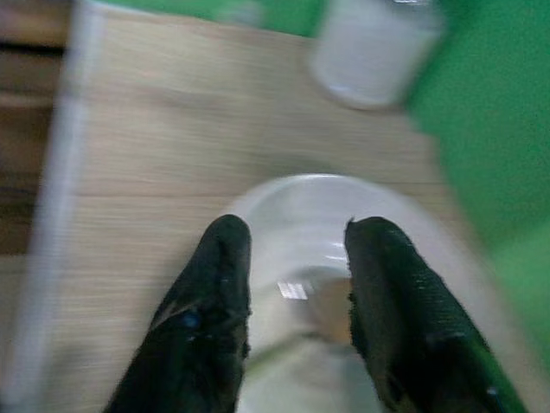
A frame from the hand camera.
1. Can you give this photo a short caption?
Dark gripper fingers above a pale round dish
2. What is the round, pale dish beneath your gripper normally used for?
It is normally used for holding or serving food.
3. Length of the straight line joining the bowl seen at <283, 208> and the spot at pixel <252, 68> in cm? Return JSON.
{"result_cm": 19.6}
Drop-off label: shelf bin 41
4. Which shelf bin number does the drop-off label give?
Bin 41
5. How far is it from the spot at pixel <80, 83> over to the spot at pixel <128, 35> in cm? Return JSON.
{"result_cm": 7.8}
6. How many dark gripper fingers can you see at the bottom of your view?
Two
7. Depth reading at the spot at pixel <80, 83> in cm? Return JSON.
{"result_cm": 29.1}
